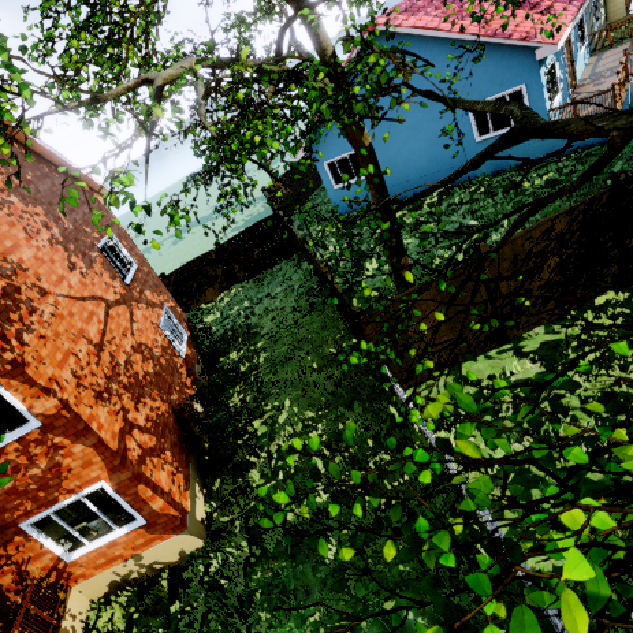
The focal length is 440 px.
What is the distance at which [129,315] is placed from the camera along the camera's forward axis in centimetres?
1184

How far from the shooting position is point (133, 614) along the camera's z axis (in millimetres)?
8361

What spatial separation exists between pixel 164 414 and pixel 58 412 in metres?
3.73

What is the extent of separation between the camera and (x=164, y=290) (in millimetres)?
16286

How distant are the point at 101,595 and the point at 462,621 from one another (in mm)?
10867

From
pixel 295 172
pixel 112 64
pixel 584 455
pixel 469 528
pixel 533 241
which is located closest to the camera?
pixel 584 455

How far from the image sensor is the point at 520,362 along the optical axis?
998 centimetres

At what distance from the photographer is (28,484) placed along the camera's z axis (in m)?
7.44

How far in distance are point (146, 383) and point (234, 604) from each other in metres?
5.55

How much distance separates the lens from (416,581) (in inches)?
268

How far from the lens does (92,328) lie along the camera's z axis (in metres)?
9.44

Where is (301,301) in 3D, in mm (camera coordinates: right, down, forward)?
(-673, -500, 17262)

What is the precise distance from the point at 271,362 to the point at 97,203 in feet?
25.5

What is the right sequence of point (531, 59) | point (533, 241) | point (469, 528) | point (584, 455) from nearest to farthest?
1. point (584, 455)
2. point (469, 528)
3. point (533, 241)
4. point (531, 59)

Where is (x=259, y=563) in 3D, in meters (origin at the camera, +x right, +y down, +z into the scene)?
(-1.16, 4.96, 8.21)

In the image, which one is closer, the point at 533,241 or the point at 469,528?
the point at 469,528

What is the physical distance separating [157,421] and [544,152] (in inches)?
669

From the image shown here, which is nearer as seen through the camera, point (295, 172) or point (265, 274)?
point (265, 274)

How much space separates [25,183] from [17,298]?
414 cm

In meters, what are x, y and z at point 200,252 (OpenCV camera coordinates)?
(-8.86, -4.67, 32.80)

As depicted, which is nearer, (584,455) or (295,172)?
(584,455)

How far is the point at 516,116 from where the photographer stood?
4673 mm

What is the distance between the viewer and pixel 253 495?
32.2 feet
